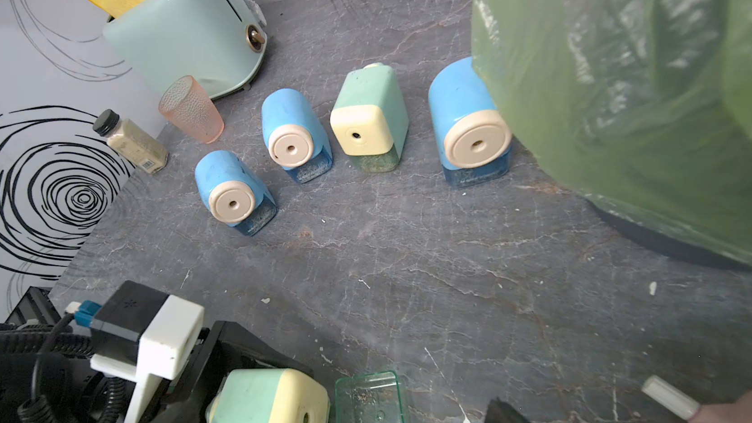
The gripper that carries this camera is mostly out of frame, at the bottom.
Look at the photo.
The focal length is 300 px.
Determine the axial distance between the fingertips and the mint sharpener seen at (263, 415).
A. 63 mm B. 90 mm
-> A.
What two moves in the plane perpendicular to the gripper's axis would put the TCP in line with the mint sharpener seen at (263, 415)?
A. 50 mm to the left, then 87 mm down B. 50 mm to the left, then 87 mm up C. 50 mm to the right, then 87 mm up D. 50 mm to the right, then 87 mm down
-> A.
